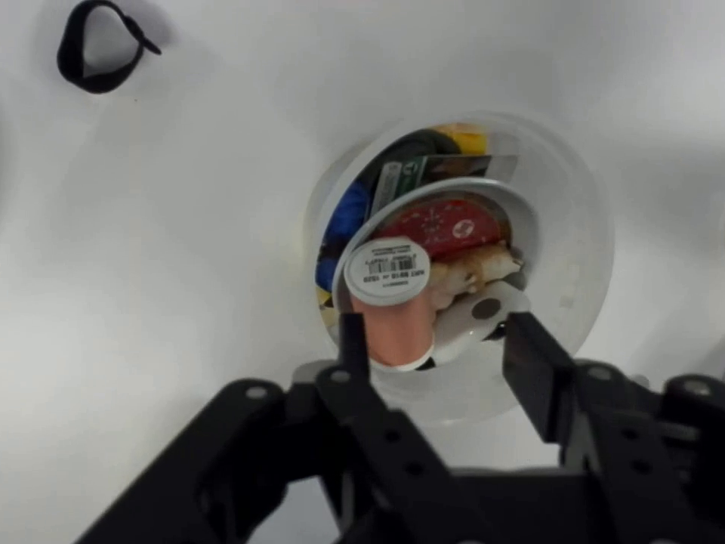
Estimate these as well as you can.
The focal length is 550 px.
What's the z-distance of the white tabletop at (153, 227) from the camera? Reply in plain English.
Roughly 22.8 cm from the viewpoint.
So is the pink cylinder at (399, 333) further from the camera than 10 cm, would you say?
yes
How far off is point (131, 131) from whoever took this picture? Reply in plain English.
21.4 cm from the camera.
